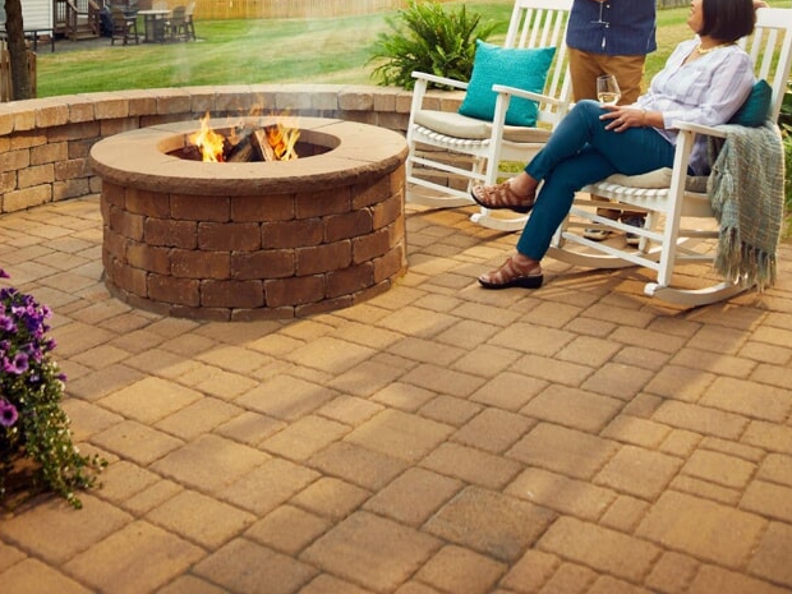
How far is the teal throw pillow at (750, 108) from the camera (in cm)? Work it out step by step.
Opposite edges: (766, 80), (736, 125)
Actual size ≈ 20.2 cm
Size in the image = √((766 - 736)² + (125 - 80)²) = 54 px
Focal length ≈ 1060 px
Distance = focal length × actual size / size in the image = 1060 × 20.2 / 54 = 396.5 cm
